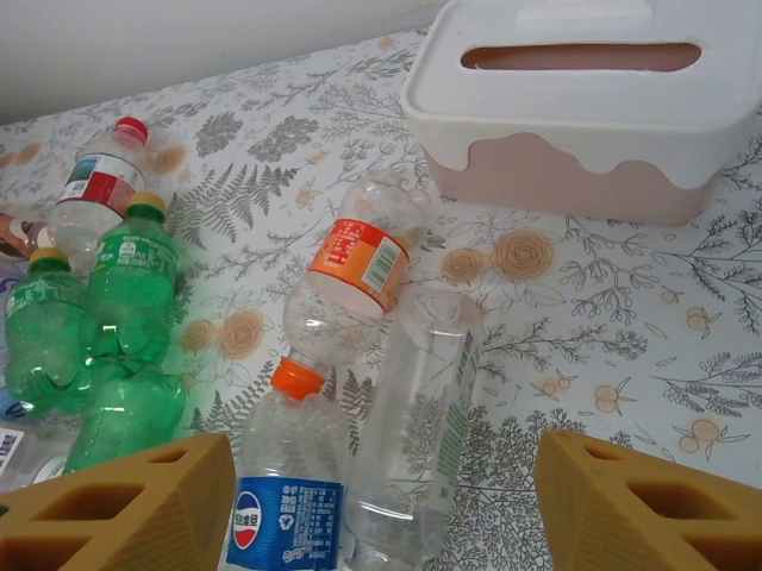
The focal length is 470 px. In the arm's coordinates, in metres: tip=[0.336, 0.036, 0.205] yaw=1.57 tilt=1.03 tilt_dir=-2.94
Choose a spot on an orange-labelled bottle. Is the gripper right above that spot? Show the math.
Orange-labelled bottle: pixel (358, 262)
Where the gripper would land: (497, 523)
Gap right in the picture ≈ -0.059 m
Gap up in the picture ≈ 0.141 m
Picture right, in the arm's axes = (cos(yaw), sin(yaw)) = (cos(1.57), sin(1.57)) = (0.001, 1.000)
Picture up, in the arm's axes = (-sin(yaw), cos(yaw)) = (-1.000, 0.001)
Move = gap right * picture right + gap up * picture up = -0.059 * (0.001, 1.000) + 0.141 * (-1.000, 0.001) = (-0.141, -0.059) m
Target = tip + move = (0.336, 0.036) + (-0.141, -0.059) = (0.195, -0.023) m
Distance to move = sqrt((-0.141)^2 + (-0.059)^2) = 0.153 m
Lined up (within 0.02 m)? 0.153 >= 0.02, so no
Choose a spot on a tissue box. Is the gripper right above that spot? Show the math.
Tissue box: pixel (570, 107)
Where the gripper would land: (497, 523)
Gap right in the picture ≈ 0.075 m
Gap up in the picture ≈ 0.194 m
Picture right, in the arm's axes = (cos(yaw), sin(yaw)) = (cos(1.57), sin(1.57)) = (0.001, 1.000)
Picture up, in the arm's axes = (-sin(yaw), cos(yaw)) = (-1.000, 0.001)
Move = gap right * picture right + gap up * picture up = 0.075 * (0.001, 1.000) + 0.194 * (-1.000, 0.001) = (-0.194, 0.075) m
Target = tip + move = (0.336, 0.036) + (-0.194, 0.075) = (0.142, 0.111) m
Distance to move = sqrt((-0.194)^2 + 0.075^2) = 0.208 m
Lined up (within 0.02 m)? 0.208 >= 0.02, so no
